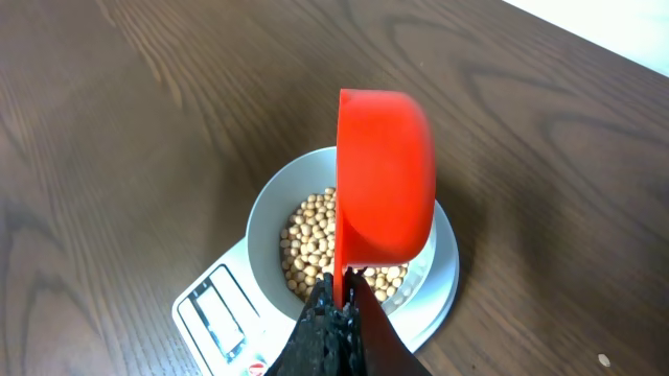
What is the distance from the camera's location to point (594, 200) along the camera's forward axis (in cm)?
27.1

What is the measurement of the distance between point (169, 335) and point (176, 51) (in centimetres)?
35.1

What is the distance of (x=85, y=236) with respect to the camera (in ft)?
1.142

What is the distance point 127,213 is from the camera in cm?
35.0

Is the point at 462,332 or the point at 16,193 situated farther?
the point at 16,193

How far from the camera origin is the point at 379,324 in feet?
0.230

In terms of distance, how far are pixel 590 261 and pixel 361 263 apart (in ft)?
0.810

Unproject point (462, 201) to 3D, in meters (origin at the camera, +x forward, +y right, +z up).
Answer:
(0.291, 0.113, -0.013)

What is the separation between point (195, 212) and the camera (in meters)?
0.336

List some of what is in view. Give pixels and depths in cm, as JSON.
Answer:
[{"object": "beans", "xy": [312, 242], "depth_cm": 24.3}, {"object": "scoop", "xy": [384, 179], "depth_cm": 9.0}]

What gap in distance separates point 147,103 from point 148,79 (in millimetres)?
41

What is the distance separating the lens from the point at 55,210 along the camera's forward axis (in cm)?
36.9

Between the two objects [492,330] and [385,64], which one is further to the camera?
[385,64]

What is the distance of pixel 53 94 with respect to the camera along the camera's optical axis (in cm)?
45.5

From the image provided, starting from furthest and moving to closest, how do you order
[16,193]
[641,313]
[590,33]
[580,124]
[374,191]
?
[16,193] > [590,33] > [580,124] > [641,313] > [374,191]

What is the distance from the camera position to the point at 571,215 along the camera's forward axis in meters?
0.270

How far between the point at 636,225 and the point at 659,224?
1.5cm

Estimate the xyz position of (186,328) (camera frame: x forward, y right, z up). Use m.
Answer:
(0.273, -0.117, -0.115)
